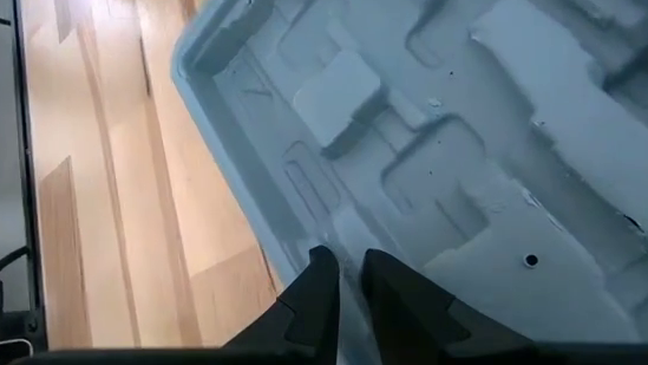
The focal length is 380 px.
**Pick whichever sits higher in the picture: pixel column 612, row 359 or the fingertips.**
the fingertips

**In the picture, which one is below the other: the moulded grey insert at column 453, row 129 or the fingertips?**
the fingertips

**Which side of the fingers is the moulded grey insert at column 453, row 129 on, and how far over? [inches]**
right: 1.0 inches

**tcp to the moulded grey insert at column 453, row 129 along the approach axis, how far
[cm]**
1.1 centimeters

